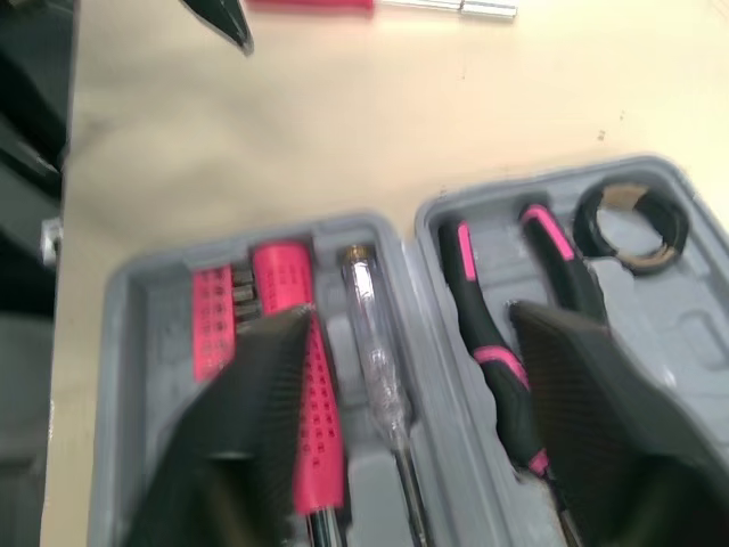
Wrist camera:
point-to-point distance point [644, 157]–point [112, 29] (cm) = 33.0
point [669, 285] camera depth (cm) = 17.9
point [194, 299] → point [669, 285] length (cm) = 19.3
sensor-to-point [124, 419] distance (cm) = 15.8
point [194, 299] depth (cm) = 18.0
point [644, 157] depth (cm) = 19.6
